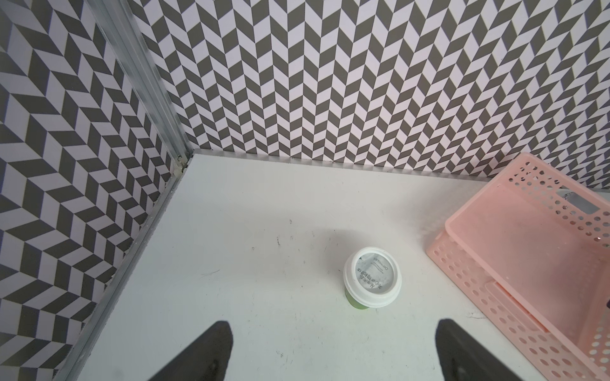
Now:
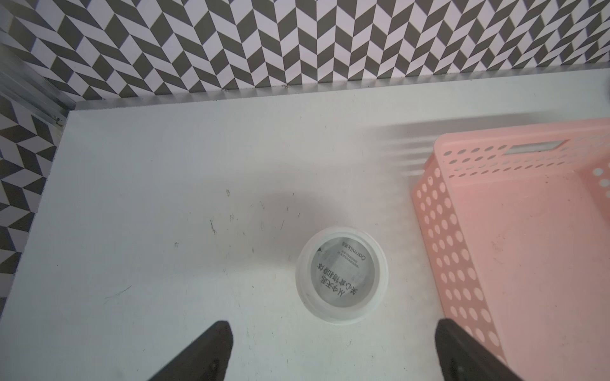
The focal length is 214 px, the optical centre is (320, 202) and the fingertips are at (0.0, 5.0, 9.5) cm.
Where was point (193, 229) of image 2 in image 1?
[264, 241]
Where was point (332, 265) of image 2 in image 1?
[367, 269]
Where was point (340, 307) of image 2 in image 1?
[372, 292]
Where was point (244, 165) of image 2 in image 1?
[302, 206]
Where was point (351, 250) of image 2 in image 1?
[379, 263]
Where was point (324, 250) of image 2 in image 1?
[362, 260]
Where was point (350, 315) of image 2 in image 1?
[377, 299]
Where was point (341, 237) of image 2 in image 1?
[374, 253]
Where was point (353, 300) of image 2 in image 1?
[379, 291]
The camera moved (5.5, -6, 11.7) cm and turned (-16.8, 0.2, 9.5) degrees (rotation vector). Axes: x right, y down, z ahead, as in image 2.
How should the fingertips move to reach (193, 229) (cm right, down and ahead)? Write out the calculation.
Same point in image 1: (264, 241)
Lens distortion: small
With the camera's turn undone = (264, 241) rotated by (16.8, -0.2, -9.5) degrees = (266, 187)
Disparity in x = 266 - 193 = 73 px
Pixels from centre = 266 - 320 = -54 px
Depth = (focal length · move right - pixels from centre · move ahead) / disparity = (214 · 5.5 - (-54) · 11.7) / 73 = (1177 - (-631.8)) / 73 = 1808.8 / 73 = 24.8 cm
Right of the camera ≈ -14.9 cm
Down from the camera ≈ 3.0 cm
Offset = (right, down, depth) - fingertips = (-14.9, 3.0, 24.8) - (0.0, 5.0, 9.5) = (-14.9, -2.0, 15.3) cm
Between the fingers? no
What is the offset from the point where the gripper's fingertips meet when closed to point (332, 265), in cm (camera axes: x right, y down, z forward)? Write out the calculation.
Same point in image 1: (367, 269)
Lens distortion: small
With the camera's turn undone = (367, 269) rotated by (16.8, -0.2, -9.5) degrees = (369, 196)
Disparity in y = 196 - 265 = -69 px
Pixels from centre = 196 - 202 = -6 px
Depth = (focal length · move down - pixels from centre · move ahead) / disparity = (214 · (-6) - (-6) · 11.7) / (-69) = (-1284 - (-70.2)) / (-69) = -1213.8 / (-69) = 17.6 cm
Right of the camera ≈ 0.9 cm
Down from the camera ≈ 4.9 cm
Offset = (right, down, depth) - fingertips = (0.9, 4.9, 17.6) - (0.0, 5.0, 9.5) = (0.9, -0.1, 8.1) cm
Between the fingers? no
